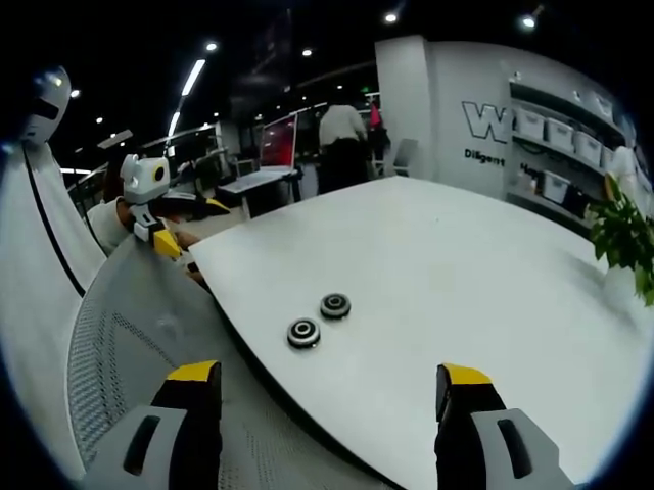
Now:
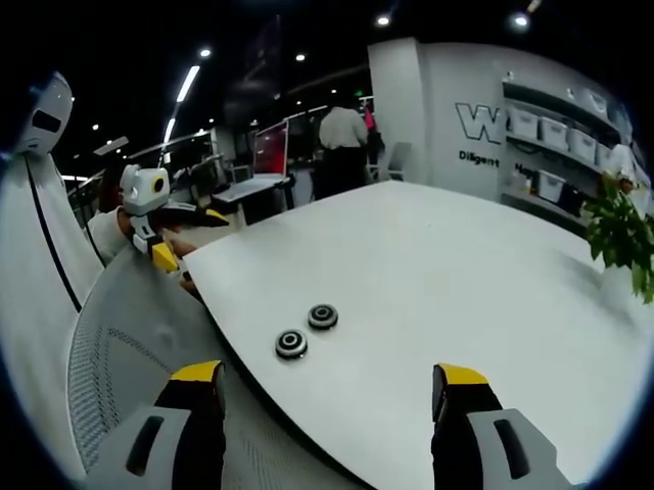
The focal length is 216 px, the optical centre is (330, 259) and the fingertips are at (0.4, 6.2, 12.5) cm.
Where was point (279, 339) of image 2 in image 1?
[291, 328]
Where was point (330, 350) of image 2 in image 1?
[342, 341]
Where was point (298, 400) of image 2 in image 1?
[311, 390]
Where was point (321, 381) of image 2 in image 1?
[334, 371]
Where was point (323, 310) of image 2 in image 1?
[336, 299]
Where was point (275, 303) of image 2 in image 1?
[284, 293]
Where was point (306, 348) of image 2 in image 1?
[318, 338]
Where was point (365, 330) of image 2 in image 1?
[377, 320]
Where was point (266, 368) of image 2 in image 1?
[276, 356]
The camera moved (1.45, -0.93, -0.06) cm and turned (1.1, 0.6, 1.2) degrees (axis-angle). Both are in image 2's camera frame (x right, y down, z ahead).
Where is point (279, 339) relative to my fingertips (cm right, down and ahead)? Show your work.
In image 1: (291, 328)
Lens distortion: too large to triangulate
Depth ≈ 26.4 cm
Right of the camera ≈ -6.6 cm
Down from the camera ≈ 10.5 cm
Offset = (right, down, depth) - fingertips = (-6.6, 10.5, 26.4) - (0.4, 6.2, 12.5) = (-7.0, 4.3, 13.9) cm
If I closed now, would that point be between the fingertips? no
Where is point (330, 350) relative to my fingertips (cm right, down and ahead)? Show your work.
In image 1: (342, 341)
Lens distortion: small
Without the rotation = (342, 341) rotated by (-1.1, -0.6, -1.2) degrees = (342, 345)
Disparity in x = 342 - 330 = 12 px
Pixels from centre = 342 - 330 = 12 px
Depth = (focal length * move right - pixels from centre * move ahead) / disparity = (216 * 1.45 - 12 * (-0.06)) / 12 = (313.2 - (-0.72)) / 12 = 313.92 / 12 = 26.2 cm
Right of the camera ≈ 0.1 cm
Down from the camera ≈ 11.8 cm
Offset = (right, down, depth) - fingertips = (0.1, 11.8, 26.2) - (0.4, 6.2, 12.5) = (-0.3, 5.6, 13.7) cm
If I closed now, would that point be between the fingertips? no
